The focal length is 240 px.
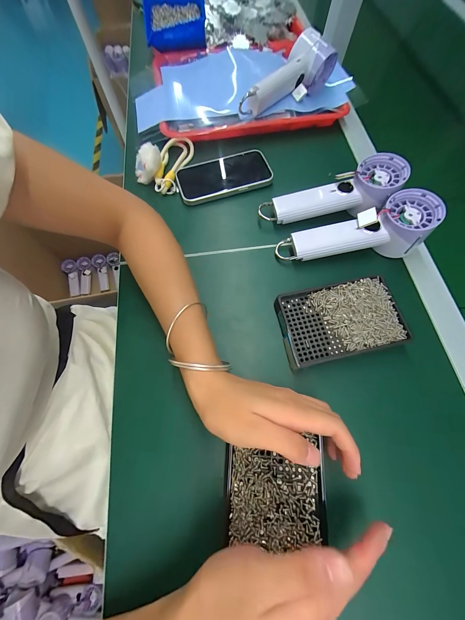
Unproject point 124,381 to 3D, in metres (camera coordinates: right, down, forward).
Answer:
(-0.131, 0.087, 0.287)

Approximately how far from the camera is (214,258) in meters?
0.334

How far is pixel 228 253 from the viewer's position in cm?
33.6

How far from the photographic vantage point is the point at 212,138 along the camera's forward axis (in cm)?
39.7

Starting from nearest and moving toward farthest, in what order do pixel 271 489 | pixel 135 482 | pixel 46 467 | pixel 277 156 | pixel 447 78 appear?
pixel 271 489 → pixel 135 482 → pixel 46 467 → pixel 277 156 → pixel 447 78

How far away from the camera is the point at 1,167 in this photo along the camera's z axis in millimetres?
156

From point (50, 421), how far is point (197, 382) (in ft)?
0.774

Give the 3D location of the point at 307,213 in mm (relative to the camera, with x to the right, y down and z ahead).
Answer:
(106, -136, 332)

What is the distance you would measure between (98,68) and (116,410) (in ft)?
3.248

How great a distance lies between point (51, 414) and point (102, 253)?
0.864 metres

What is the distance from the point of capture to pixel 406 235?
0.956ft

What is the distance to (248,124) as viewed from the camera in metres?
0.378

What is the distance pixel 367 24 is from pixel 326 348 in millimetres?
664

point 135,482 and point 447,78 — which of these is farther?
point 447,78

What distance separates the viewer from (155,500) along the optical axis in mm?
257

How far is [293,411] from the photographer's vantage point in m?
0.190

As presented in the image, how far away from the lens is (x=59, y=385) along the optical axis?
1.029 ft

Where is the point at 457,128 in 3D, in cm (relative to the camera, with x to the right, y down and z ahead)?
(66.6, -53.6, 69.9)

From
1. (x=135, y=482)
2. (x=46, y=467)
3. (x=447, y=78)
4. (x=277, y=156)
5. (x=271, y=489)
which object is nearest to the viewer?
(x=271, y=489)

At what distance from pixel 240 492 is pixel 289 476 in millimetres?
49

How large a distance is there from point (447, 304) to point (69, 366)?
519 millimetres

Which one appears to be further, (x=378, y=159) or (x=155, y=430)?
(x=378, y=159)

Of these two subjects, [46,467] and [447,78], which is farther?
[447,78]
